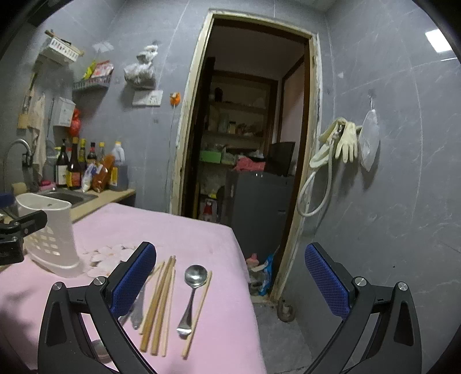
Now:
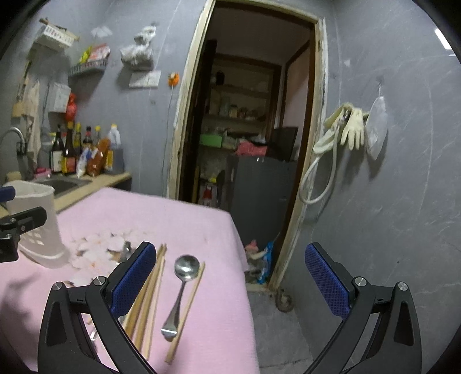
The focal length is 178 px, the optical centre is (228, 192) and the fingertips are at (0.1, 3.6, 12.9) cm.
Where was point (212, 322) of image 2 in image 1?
[220, 321]
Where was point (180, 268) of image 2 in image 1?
[190, 277]
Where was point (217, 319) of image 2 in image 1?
[225, 319]
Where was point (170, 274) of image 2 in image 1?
[181, 282]
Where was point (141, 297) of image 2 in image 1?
[156, 302]
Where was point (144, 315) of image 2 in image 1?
[160, 317]
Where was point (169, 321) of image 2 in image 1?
[183, 322]
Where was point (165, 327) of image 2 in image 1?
[180, 326]
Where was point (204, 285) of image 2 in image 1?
[212, 290]
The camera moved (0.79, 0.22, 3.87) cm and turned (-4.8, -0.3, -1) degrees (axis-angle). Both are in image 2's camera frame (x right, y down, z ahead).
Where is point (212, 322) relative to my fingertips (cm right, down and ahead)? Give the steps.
In image 1: (220, 321)
Lens distortion: too large to triangulate
Depth by eye ≈ 17.9 cm
Right of the camera ≈ -2.1 cm
Down from the camera ≈ 16.4 cm
Offset = (right, down, depth) - fingertips = (-2.1, 16.4, 17.9) - (0.1, 3.6, 12.9) = (-2.2, 12.8, 5.0) cm
Between the fingers? no
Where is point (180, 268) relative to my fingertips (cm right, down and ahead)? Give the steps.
In image 1: (190, 277)
Lens distortion: significant, but it mostly cancels in the depth
Without the rotation = (190, 277) rotated by (4.8, 0.3, 1) degrees = (191, 259)
Parallax in x = 191 - 180 = 11 px
Pixels from centre = 191 - 228 = -37 px
Depth = (focal length * move right - pixels from centre * move ahead) / parallax = (178 * 0.79 - (-37) * 3.87) / 11 = (140.62 - (-143.19)) / 11 = 283.81 / 11 = 25.8 cm
Right of the camera ≈ -7.7 cm
Down from the camera ≈ 12.3 cm
Offset = (right, down, depth) - fingertips = (-7.7, 12.3, 25.8) - (0.1, 3.6, 12.9) = (-7.8, 8.7, 12.9) cm
Between the fingers? no
